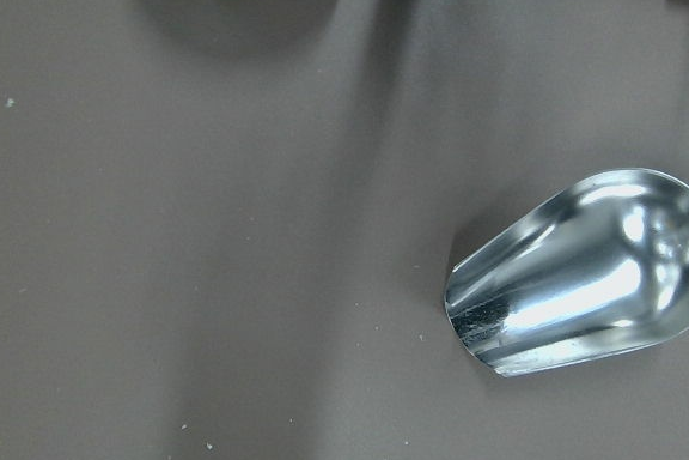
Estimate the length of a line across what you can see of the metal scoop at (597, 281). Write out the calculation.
Real size ~ 9.8 cm
Edge pixels: (575, 183), (615, 354)
Apparent size = sqrt((615 - 575)**2 + (354 - 183)**2) = 176 px
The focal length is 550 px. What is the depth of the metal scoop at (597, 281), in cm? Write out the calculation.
Distance = focal length * real size / apparent size = 550 * 9.8 / 176 = 30.6 cm
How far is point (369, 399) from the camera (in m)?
0.33
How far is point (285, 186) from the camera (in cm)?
34.1
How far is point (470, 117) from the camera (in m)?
0.34
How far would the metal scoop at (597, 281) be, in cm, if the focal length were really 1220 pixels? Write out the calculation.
Distance = focal length * real size / apparent size = 1220 * 9.8 / 176 = 67.9 cm
